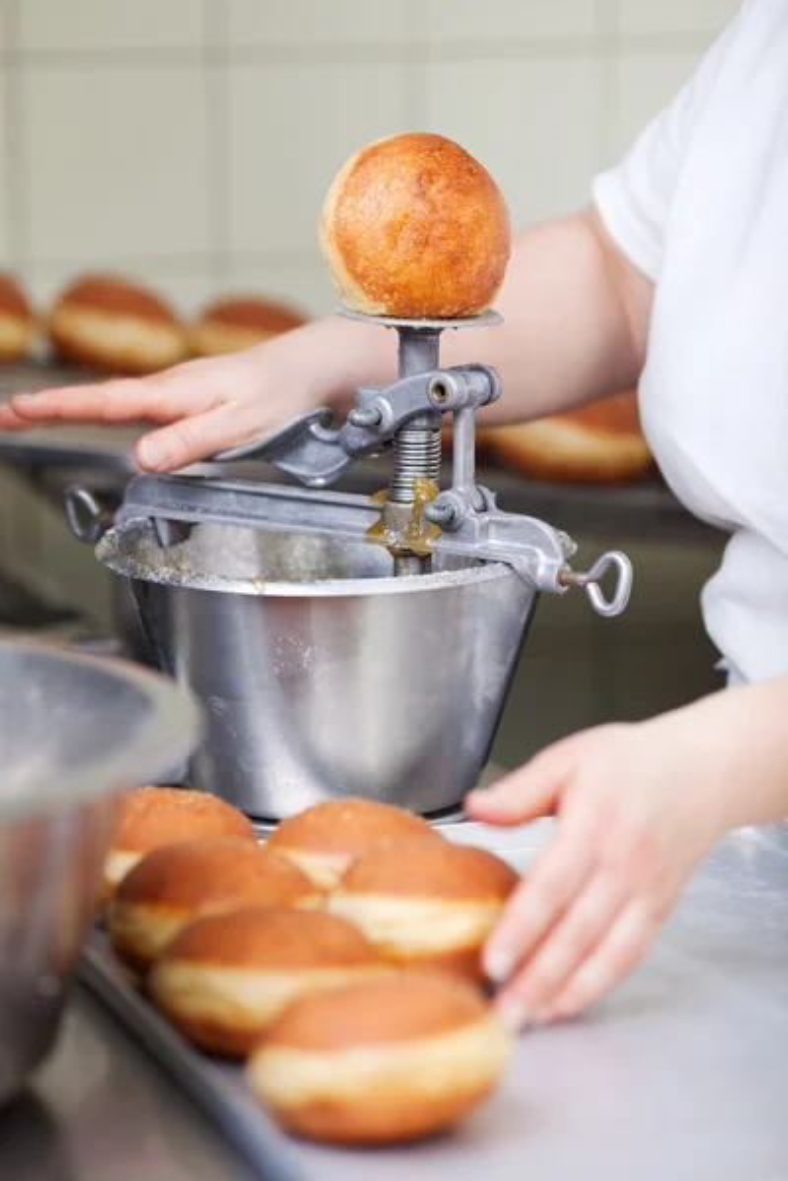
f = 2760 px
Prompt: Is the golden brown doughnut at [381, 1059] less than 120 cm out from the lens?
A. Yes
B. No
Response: A

